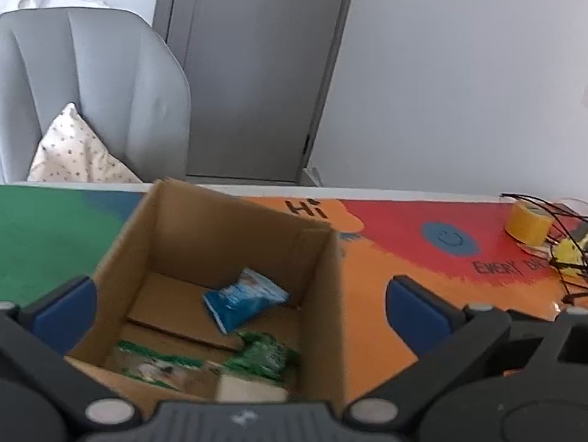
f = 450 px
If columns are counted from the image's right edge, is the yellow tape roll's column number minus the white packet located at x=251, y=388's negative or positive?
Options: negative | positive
negative
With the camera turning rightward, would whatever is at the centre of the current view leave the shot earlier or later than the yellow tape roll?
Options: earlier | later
earlier
